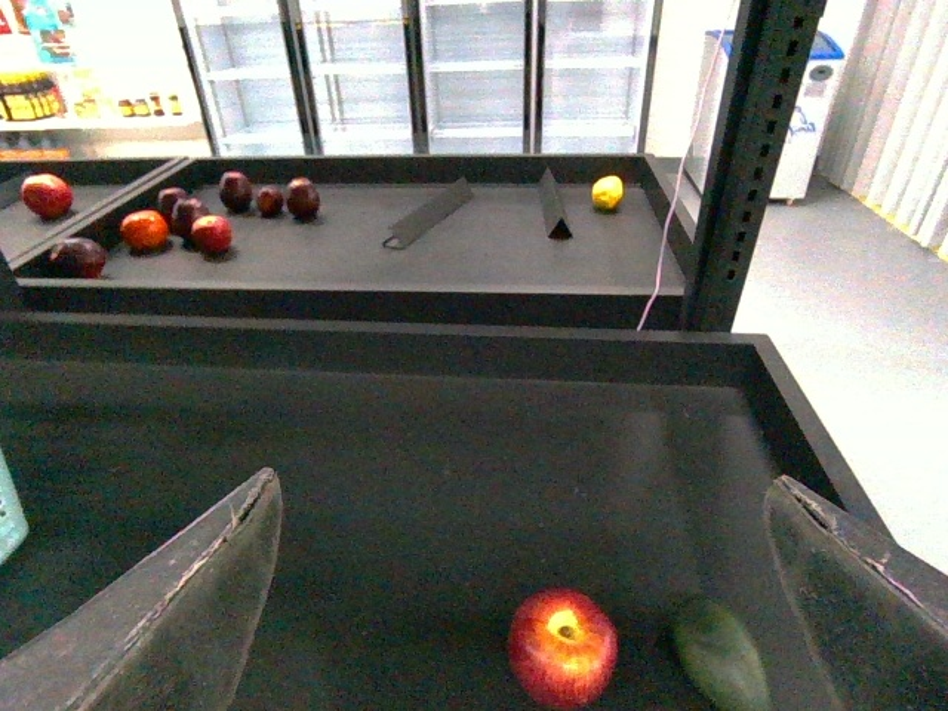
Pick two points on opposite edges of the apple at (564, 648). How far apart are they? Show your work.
Physical size ≈ 7.7 cm
Endpoints: (510, 635), (615, 661)
Size in pixels = √((615 - 510)² + (661 - 635)²) = 108 px
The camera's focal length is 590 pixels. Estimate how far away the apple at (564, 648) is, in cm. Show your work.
Distance from the camera = focal length × physical size / size in pixels = 590 × 7.7 / 108 = 42.1 cm
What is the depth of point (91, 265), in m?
1.071
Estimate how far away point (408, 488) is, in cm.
64.0
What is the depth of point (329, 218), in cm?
134.3
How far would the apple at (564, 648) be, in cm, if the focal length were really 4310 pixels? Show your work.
Distance from the camera = focal length × physical size / size in pixels = 4310 × 7.7 / 108 = 307.3 cm
